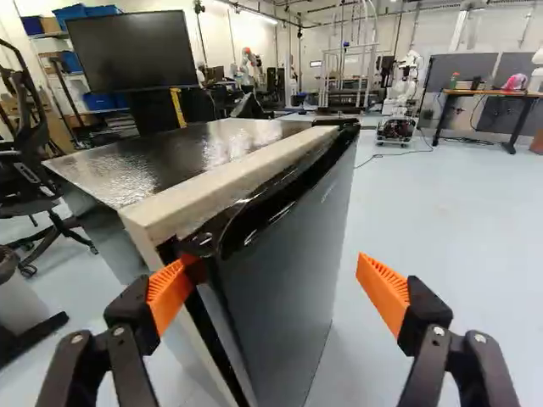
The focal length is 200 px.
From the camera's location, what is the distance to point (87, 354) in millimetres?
95

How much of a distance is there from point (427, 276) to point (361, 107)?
5.50 m

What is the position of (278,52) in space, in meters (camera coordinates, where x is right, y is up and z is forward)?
(-0.041, 6.164, 7.726)

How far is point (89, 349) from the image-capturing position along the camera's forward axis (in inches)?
3.78

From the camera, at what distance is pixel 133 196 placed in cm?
20.0

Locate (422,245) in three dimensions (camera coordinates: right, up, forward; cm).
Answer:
(88.0, -20.7, 124.6)

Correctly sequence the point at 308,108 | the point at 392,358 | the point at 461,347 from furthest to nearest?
the point at 308,108 > the point at 392,358 > the point at 461,347

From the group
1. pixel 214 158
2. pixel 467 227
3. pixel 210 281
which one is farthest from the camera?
pixel 467 227

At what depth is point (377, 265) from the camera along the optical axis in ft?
0.52

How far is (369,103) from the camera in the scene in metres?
5.38

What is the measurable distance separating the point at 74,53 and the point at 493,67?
18.754ft

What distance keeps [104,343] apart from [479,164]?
3312 millimetres

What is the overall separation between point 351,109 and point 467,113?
2.96 metres

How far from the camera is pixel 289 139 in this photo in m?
0.36

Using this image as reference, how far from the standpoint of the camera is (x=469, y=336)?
4.03 inches

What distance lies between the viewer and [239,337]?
192mm

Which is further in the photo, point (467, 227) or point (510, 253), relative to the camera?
point (467, 227)

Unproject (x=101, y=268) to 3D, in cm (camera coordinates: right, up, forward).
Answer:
(-105.5, -33.4, 118.2)

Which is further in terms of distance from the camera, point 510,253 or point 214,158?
point 510,253

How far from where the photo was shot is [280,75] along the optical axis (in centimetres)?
781.6

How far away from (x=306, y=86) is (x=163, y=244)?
9608mm

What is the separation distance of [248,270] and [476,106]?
4.19 meters

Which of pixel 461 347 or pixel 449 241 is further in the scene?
pixel 449 241
